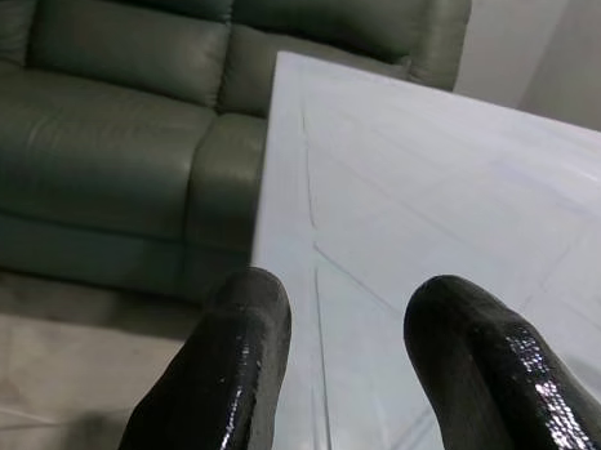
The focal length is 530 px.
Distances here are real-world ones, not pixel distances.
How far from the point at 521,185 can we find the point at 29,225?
91.0 centimetres

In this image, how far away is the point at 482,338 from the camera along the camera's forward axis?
7.3 cm

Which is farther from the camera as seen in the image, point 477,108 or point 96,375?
point 96,375

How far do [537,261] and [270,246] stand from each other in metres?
0.189

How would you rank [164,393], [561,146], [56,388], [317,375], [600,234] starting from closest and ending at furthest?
[164,393] < [317,375] < [600,234] < [561,146] < [56,388]

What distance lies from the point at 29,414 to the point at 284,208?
31.88 inches

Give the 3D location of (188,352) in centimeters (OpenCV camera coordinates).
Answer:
(-1.5, 1.7, 7.0)

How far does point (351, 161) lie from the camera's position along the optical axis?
43.1 centimetres

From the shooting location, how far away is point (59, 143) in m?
0.952

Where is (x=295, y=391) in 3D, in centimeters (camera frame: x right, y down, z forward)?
(-0.1, 6.2, 19.0)

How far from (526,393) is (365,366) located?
152 millimetres

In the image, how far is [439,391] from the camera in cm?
8.8

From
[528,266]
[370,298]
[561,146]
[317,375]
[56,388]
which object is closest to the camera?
[317,375]

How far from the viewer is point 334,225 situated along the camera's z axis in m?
0.319

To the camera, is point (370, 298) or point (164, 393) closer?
point (164, 393)

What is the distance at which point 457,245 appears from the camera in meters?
0.335

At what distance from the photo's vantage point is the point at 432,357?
91 mm

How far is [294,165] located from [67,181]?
698 mm

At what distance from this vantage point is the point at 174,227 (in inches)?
39.99

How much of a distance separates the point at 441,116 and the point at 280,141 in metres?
0.312

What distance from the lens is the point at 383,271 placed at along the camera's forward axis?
283 millimetres

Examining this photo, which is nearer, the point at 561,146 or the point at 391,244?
the point at 391,244

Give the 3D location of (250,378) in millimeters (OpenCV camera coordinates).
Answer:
(-6, 19, 64)
